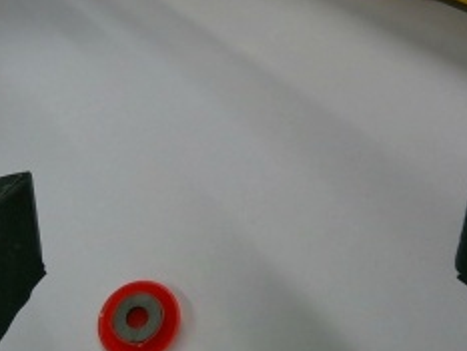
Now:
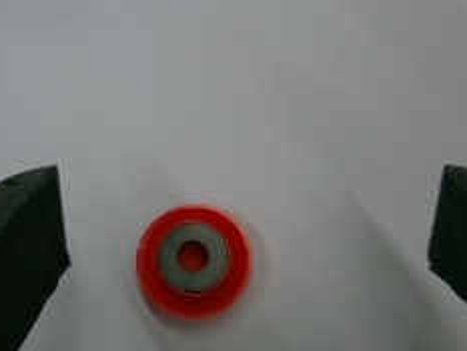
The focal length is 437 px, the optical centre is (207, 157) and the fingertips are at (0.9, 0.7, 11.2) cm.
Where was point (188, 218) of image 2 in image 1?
[135, 290]
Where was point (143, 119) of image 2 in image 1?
[103, 223]
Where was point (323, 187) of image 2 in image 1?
[236, 260]
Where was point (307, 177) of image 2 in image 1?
[224, 254]
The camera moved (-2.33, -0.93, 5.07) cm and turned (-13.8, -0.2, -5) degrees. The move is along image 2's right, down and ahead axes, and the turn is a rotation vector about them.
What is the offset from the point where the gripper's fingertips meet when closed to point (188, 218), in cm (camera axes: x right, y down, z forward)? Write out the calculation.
Match in image 1: (135, 290)
Lens distortion: small
With the camera's turn undone = (135, 290) rotated by (13.8, 0.2, 5) degrees = (133, 175)
Disparity in x = 133 − 188 = -55 px
Pixels from centre = 133 − 207 = -74 px
Depth = (focal length × move right − pixels from centre × move ahead) ÷ disparity = (437 × (-2.33) − (-74) × 5.07) ÷ (-55) = (-1018.21 − (-375.18)) ÷ (-55) = -643.03 ÷ (-55) = 11.7 cm
Right of the camera = (x − centre x) × depth ÷ focal length = (188 − 207) × 11.7 ÷ 437 = -0.5 cm
Down from the camera = (y − centre y) × depth ÷ focal length = (218 − 157) × 11.7 ÷ 437 = 1.6 cm
Offset = (right, down, depth) − fingertips = (-0.5, 1.6, 11.7) − (0.9, 0.7, 11.2) = (-1.4, 0.9, 0.5) cm
Between the fingers? maybe
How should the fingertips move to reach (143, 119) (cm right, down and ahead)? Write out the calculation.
Match in image 1: (103, 223)
Lens distortion: small
With the camera's turn undone = (103, 223) rotated by (13.8, 0.2, 5) degrees = (104, 108)
Disparity in x = 104 − 143 = -39 px
Pixels from centre = 104 − 207 = -103 px
Depth = (focal length × move right − pixels from centre × move ahead) ÷ disparity = (437 × (-2.33) − (-103) × 5.07) ÷ (-39) = (-1018.21 − (-522.21)) ÷ (-39) = -496 ÷ (-39) = 12.7 cm
Right of the camera = (x − centre x) × depth ÷ focal length = (143 − 207) × 12.7 ÷ 437 = -1.9 cm
Down from the camera = (y − centre y) × depth ÷ focal length = (119 − 157) × 12.7 ÷ 437 = -1.1 cm
Offset = (right, down, depth) − fingertips = (-1.9, -1.1, 12.7) − (0.9, 0.7, 11.2) = (-2.8, -1.8, 1.5) cm
Between the fingers? no
